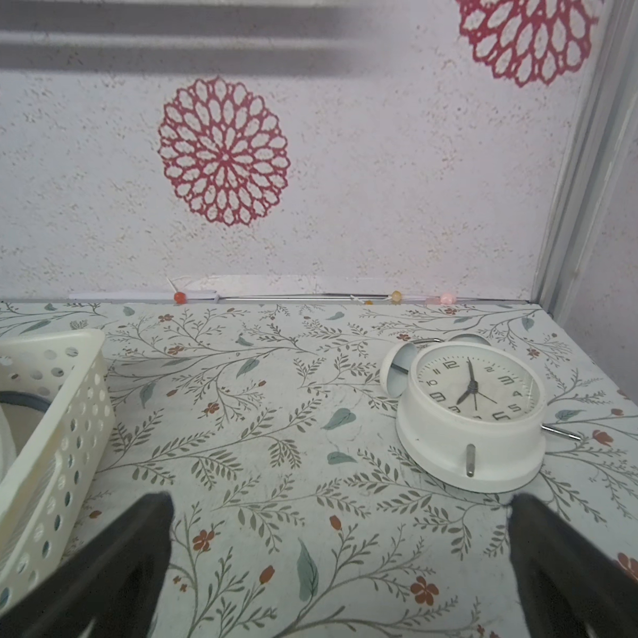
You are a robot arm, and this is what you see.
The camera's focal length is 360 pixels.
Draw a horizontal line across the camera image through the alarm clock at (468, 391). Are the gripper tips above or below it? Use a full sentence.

In the camera image, the gripper tips are below the alarm clock at (468, 391).

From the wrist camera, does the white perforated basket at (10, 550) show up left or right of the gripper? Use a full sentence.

To line up with the white perforated basket at (10, 550), the gripper must shift left.

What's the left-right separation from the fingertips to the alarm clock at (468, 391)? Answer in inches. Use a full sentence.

The off-center distance of the alarm clock at (468, 391) from the gripper centerline is 4.0 in to the right.

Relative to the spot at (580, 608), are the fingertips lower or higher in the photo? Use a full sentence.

The fingertips are higher in the photo.

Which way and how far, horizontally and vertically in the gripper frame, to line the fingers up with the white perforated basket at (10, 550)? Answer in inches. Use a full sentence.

To line the gripper up with the white perforated basket at (10, 550) in its own frame, it should move 6.5 in to the left and 3.6 in down.

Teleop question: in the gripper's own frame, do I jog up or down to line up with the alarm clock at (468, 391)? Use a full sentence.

For pointing at the alarm clock at (468, 391), the required vertical shift in the end effector's frame is down.

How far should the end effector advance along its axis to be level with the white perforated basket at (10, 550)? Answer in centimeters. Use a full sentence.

Depth-wise, along the approach, the white perforated basket at (10, 550) lies in front of the fingers by 4.6 cm.

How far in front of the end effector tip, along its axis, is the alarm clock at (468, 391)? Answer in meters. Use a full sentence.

The gripper's remaining advance to be level with the alarm clock at (468, 391) is 0.167 m.

